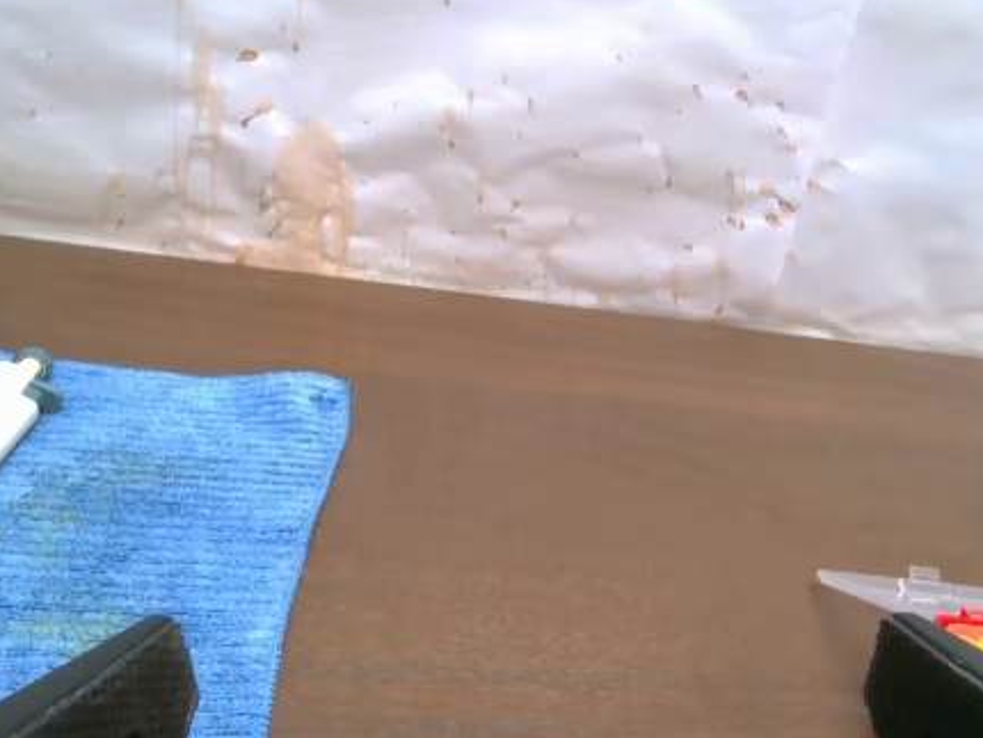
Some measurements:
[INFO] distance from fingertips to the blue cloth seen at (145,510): 29.9 cm
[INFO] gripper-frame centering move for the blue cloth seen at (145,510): left 18.3 cm and down 12.9 cm
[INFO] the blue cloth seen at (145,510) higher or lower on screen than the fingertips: higher
